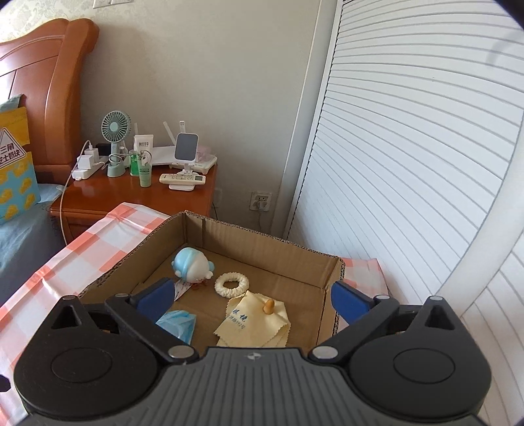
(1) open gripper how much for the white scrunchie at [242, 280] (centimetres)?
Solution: About 4.5 cm.
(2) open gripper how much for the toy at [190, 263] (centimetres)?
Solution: About 4.9 cm.
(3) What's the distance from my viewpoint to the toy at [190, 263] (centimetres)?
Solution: 30.3 cm from the camera.
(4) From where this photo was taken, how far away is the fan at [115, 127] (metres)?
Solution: It's roughly 0.629 m from the lens.
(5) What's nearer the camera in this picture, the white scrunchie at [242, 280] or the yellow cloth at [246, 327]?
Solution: The yellow cloth is nearer.
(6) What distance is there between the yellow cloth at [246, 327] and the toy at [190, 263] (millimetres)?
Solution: Close to 107 mm.
